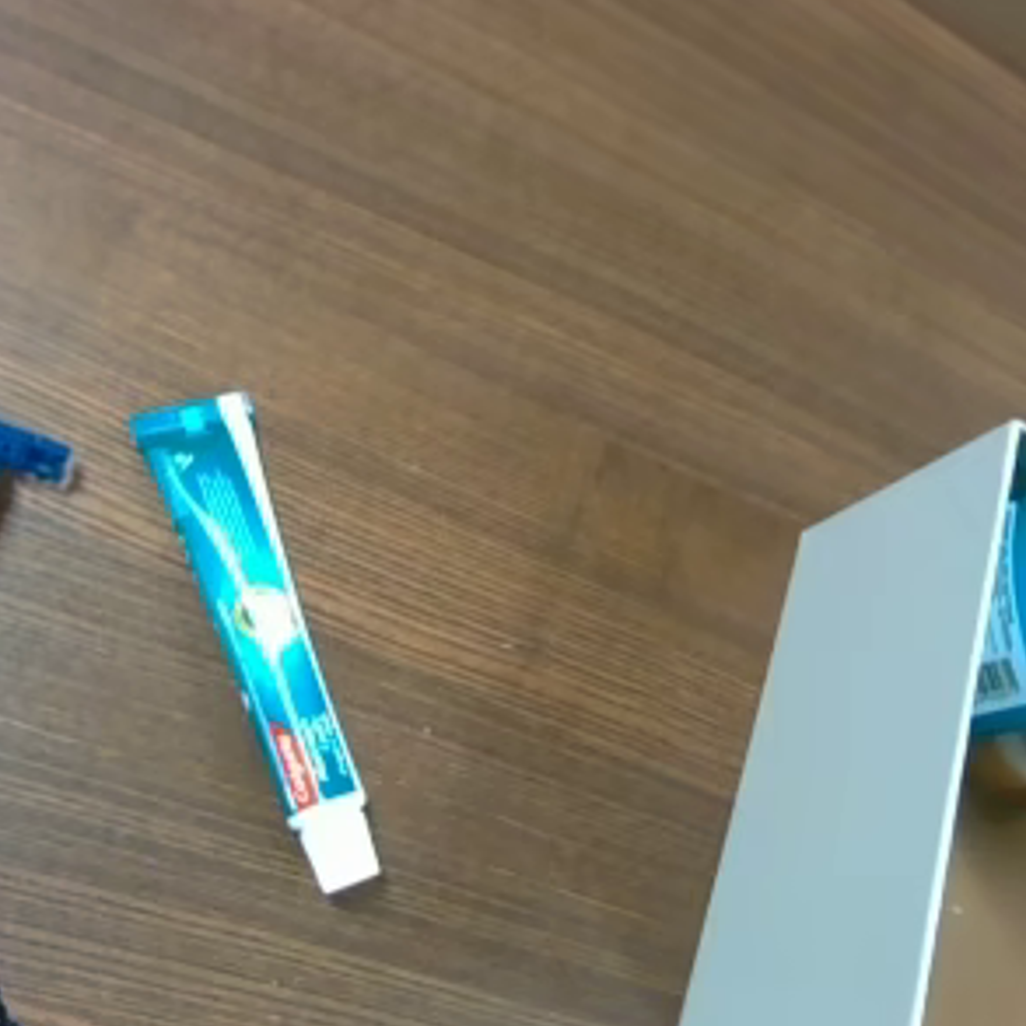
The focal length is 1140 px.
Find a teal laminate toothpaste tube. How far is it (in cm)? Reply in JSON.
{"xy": [194, 435], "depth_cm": 31.9}
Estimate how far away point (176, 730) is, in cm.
30.7
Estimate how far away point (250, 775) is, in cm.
31.1
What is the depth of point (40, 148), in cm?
33.3
